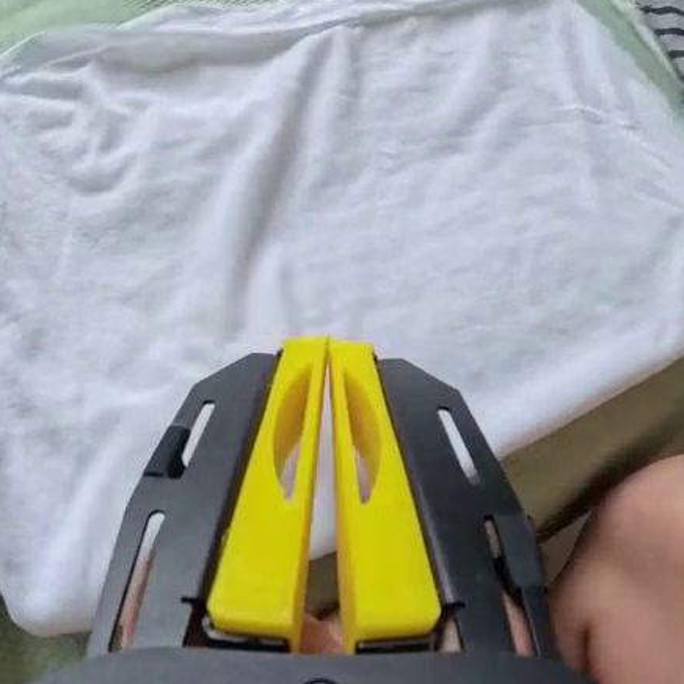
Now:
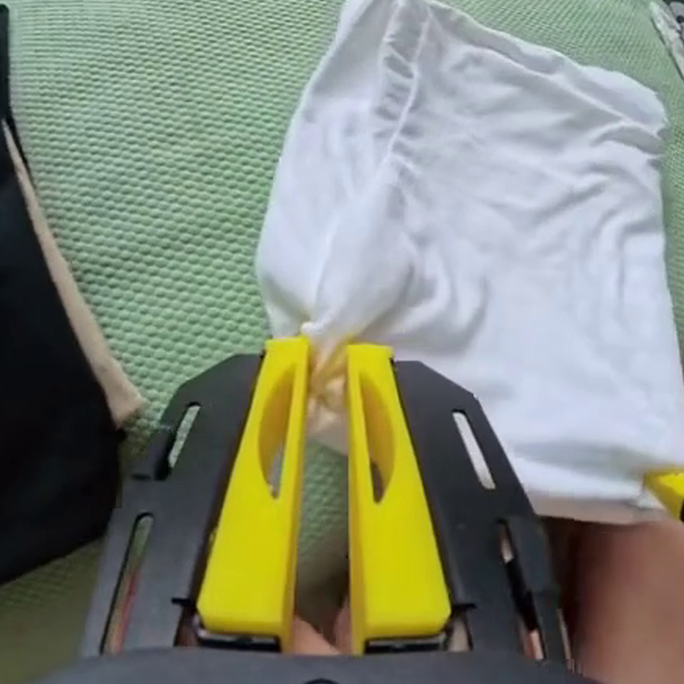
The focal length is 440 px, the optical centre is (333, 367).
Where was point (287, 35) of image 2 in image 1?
[193, 50]
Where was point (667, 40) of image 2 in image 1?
[625, 12]
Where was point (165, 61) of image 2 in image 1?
[64, 92]
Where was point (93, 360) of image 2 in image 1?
out of view
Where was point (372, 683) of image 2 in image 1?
on the gripper
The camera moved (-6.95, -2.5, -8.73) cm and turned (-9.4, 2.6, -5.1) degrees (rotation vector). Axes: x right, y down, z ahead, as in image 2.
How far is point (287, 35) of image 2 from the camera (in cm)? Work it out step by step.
Same point in image 1: (193, 50)
Lens distortion: too large to triangulate
Depth by eye ≈ 36.2 cm
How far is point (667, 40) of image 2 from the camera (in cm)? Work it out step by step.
Same point in image 1: (625, 12)
Lens distortion: too large to triangulate
Depth by eye ≈ 46.0 cm
